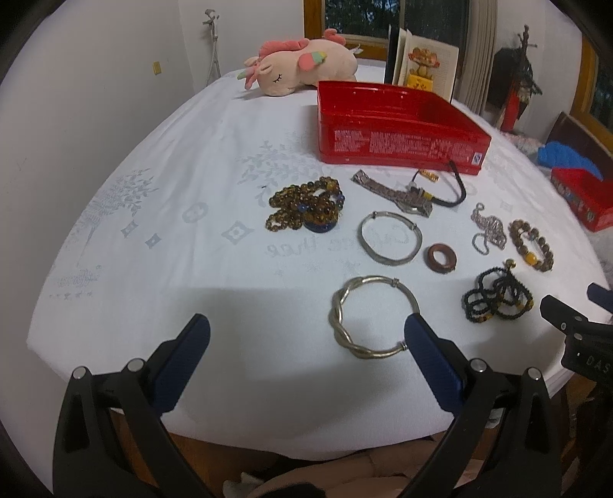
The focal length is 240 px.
Q: Which sits further from the lens, the open red tin at 399,130 or the pink plush toy at 303,67?
A: The pink plush toy.
Q: Which sits further from the lens, the spot at pixel 465,79 or the watch at 395,194?
A: The spot at pixel 465,79.
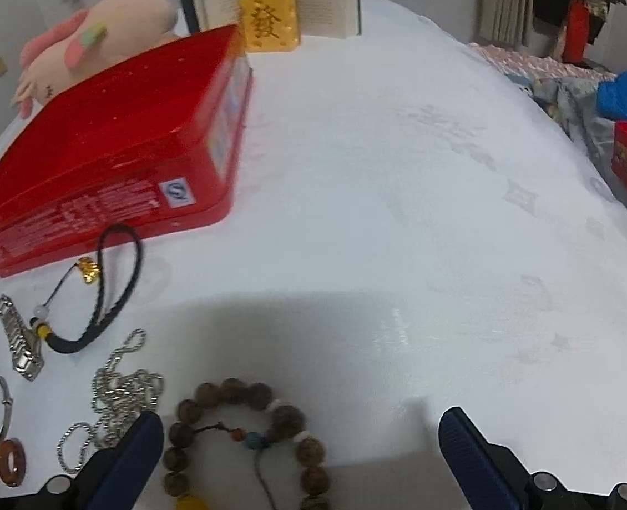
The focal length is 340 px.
Q: Which sits further from the lens, the spot at pixel 47,492 or the spot at pixel 283,386?
A: The spot at pixel 283,386.
Q: Which sits further from the lens, the spot at pixel 277,305 or the spot at pixel 485,385?
A: The spot at pixel 277,305.
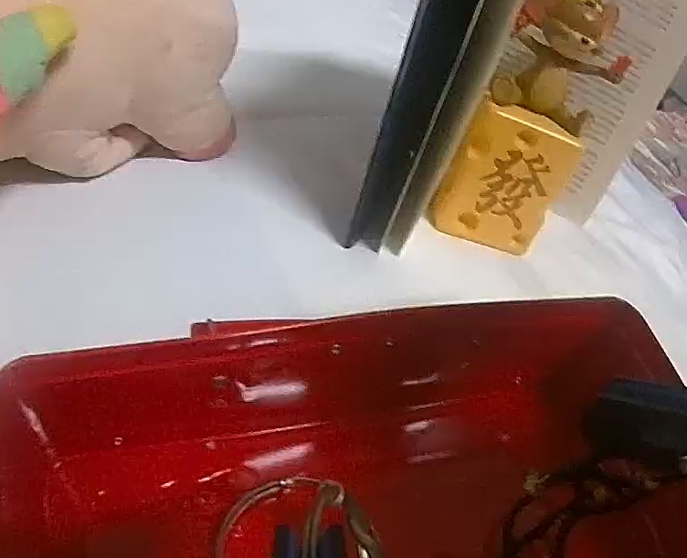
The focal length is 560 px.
Q: Which sits further from the lens, the spot at pixel 274,190 or the spot at pixel 338,331?
A: The spot at pixel 274,190.
Q: Which sits further from the lens, the yellow block at 506,183 or the pink plush unicorn at 13,82?
A: The yellow block.
